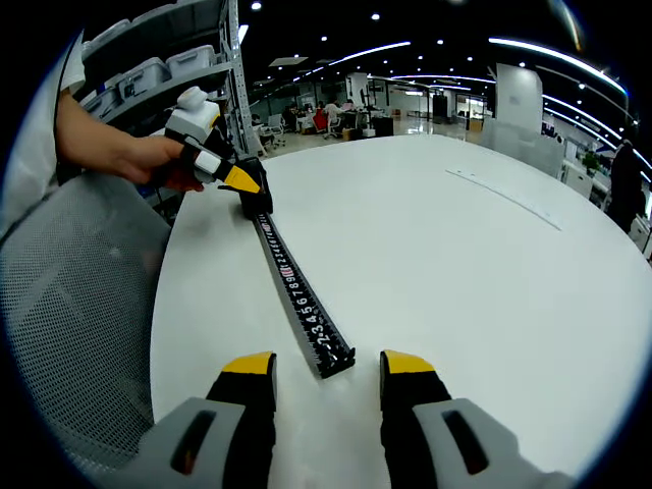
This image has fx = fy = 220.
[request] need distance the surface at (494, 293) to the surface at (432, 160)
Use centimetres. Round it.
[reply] Roughly 45 centimetres in a straight line.
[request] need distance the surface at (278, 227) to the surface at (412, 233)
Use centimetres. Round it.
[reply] Roughly 17 centimetres in a straight line.
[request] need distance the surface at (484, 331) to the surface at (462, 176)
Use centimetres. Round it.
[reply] Roughly 38 centimetres in a straight line.
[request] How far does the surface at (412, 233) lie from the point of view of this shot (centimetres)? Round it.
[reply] 24 centimetres from the camera.
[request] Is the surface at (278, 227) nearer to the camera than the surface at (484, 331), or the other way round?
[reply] The surface at (484, 331) is nearer the lens.
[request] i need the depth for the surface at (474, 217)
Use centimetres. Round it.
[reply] Close to 26 centimetres.
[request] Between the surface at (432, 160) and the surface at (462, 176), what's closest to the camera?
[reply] the surface at (462, 176)
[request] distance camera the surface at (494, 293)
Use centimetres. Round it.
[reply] About 16 centimetres.
